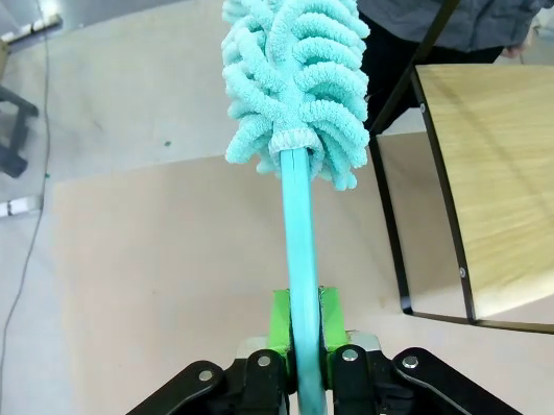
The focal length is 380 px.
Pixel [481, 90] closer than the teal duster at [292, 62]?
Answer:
no
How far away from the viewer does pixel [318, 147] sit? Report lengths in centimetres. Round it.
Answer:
12
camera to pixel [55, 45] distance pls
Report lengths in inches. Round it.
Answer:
59
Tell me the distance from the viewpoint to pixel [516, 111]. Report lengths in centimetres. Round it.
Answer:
27
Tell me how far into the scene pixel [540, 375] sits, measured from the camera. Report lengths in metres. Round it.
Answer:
0.37
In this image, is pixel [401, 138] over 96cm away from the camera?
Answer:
no
